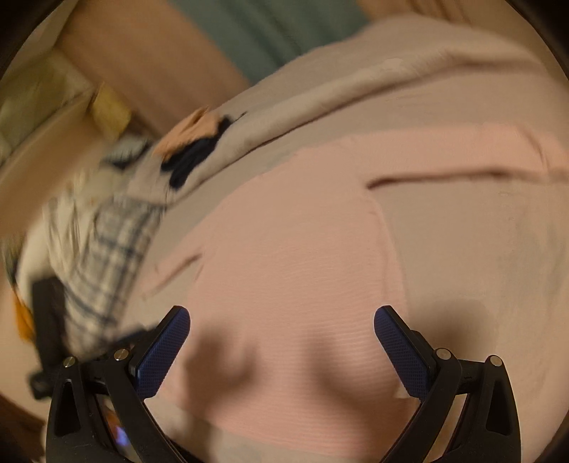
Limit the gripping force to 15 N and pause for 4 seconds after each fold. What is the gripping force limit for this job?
15 N
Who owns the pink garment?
The photo can't tell.
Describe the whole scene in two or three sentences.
A pale pink long-sleeved garment is spread out on a beige cloth surface that looks like a bed. Other fabrics, including a checkered one and some peach and dark pieces, are piled along the left side. Two dark gripper fingers reach in from the bottom of the view.
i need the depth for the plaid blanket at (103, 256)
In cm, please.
Somewhere near 56.8 centimetres.
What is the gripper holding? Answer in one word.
Nothing
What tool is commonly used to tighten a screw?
A screwdriver
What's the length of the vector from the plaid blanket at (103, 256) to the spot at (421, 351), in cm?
The distance is about 84.5 centimetres.
